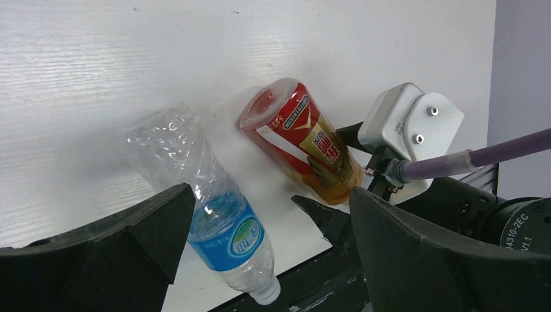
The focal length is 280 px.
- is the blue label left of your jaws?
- Yes
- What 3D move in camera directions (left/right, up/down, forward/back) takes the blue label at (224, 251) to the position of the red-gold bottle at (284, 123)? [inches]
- Right: 1.9 inches, up: 4.1 inches and forward: 0.9 inches
